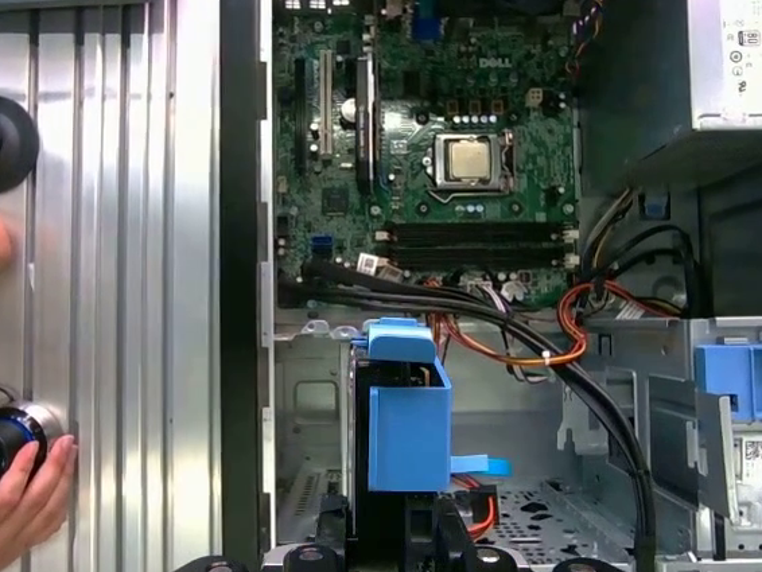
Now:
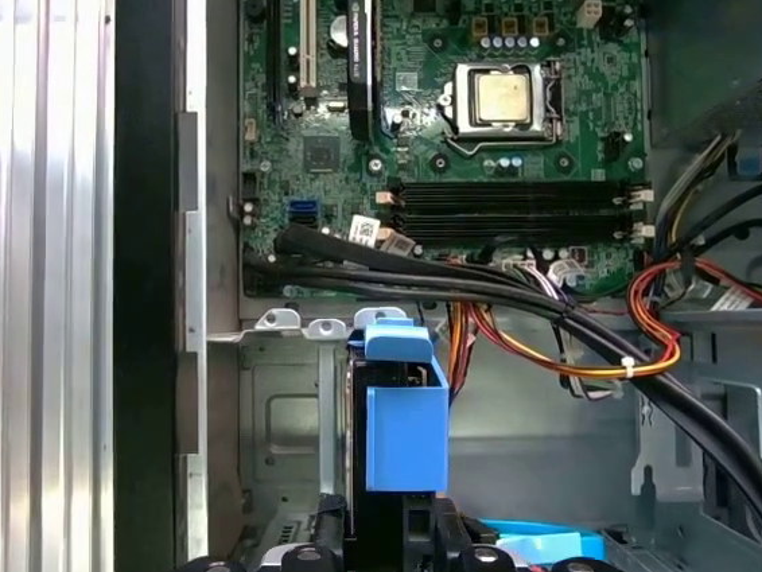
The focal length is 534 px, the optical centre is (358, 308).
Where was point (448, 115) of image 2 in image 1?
[429, 172]
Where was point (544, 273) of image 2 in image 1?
[498, 291]
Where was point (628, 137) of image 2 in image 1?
[561, 190]
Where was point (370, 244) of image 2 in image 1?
[372, 272]
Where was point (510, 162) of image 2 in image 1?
[475, 208]
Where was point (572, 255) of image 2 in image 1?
[520, 277]
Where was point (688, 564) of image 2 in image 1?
[601, 501]
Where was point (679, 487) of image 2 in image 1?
[591, 444]
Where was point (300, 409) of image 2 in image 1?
[320, 391]
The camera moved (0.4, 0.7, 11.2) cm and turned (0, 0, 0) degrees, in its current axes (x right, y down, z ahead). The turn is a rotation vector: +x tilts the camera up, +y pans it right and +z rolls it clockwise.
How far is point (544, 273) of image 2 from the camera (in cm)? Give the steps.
Same point in image 1: (498, 291)
Lens distortion: small
With the camera's turn undone = (498, 291) rotated by (0, 0, 0) degrees = (498, 291)
Shift in x = 498 - 544 = -46 px
Pixels from centre = 498 - 358 = 140 px
Depth = (focal length * move right - pixels from centre * move ahead) / shift = (534 * 0.4 - 140 * 11.2) / (-46) = (213.6 - 1568) / (-46) = -1354.4 / (-46) = 29.4 cm
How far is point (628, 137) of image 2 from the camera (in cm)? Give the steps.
Same point in image 1: (561, 190)
Lens distortion: small
With the camera's turn undone = (561, 190) rotated by (0, 0, 0) degrees = (561, 190)
Shift in x = 561 - 628 = -67 px
Pixels from centre = 561 - 358 = 203 px
Depth = (focal length * move right - pixels from centre * move ahead) / shift = (534 * 0.4 - 203 * 11.2) / (-67) = (213.6 - 2273.6) / (-67) = -2060 / (-67) = 30.7 cm
